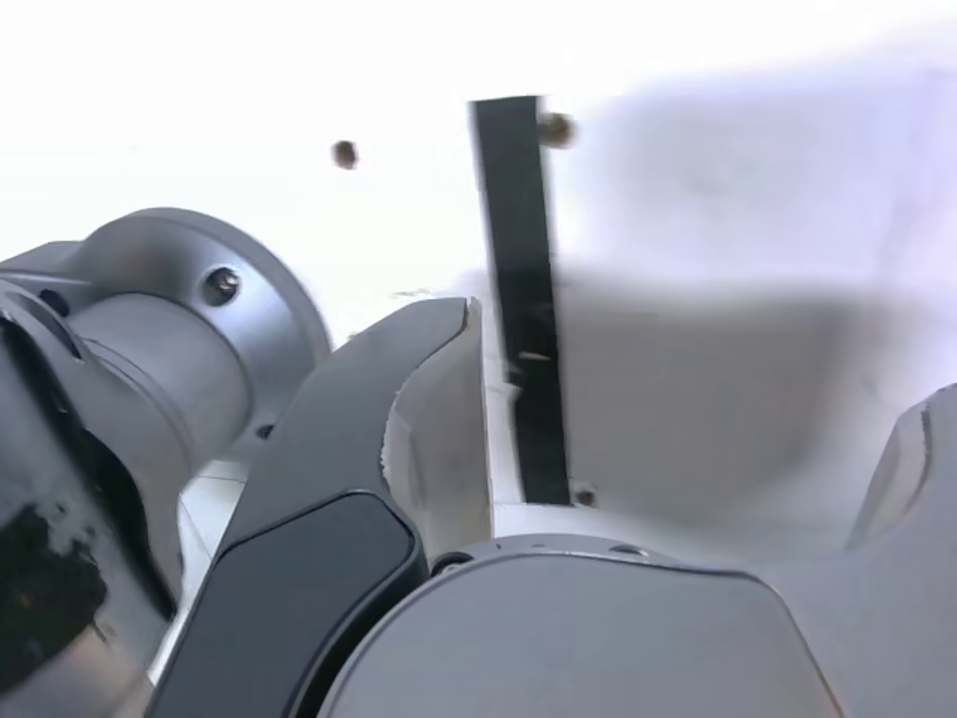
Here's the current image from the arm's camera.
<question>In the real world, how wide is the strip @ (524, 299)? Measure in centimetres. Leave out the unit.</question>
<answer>1.8</answer>
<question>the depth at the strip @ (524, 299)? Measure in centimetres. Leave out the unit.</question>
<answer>19.1</answer>
